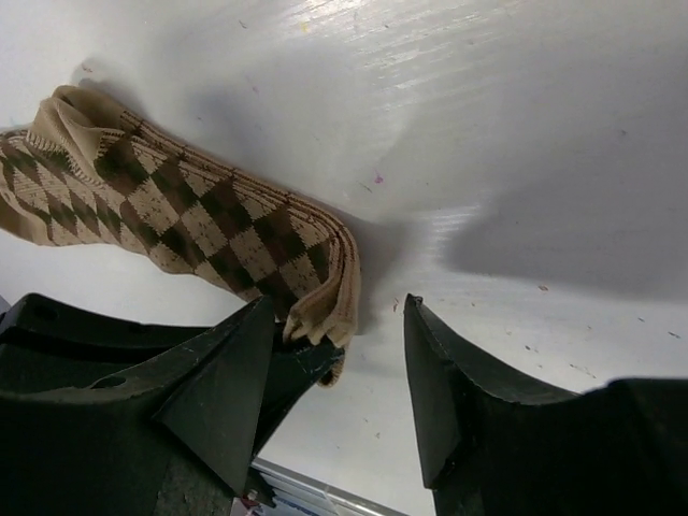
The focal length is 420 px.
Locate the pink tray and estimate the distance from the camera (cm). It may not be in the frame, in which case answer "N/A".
N/A
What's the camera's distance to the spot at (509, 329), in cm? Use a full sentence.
The estimated depth of the spot at (509, 329) from the camera is 15.9 cm.
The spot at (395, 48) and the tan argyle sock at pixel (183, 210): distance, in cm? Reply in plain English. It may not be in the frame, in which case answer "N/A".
Straight-line distance, the spot at (395, 48) to the tan argyle sock at pixel (183, 210): 12.8 cm.
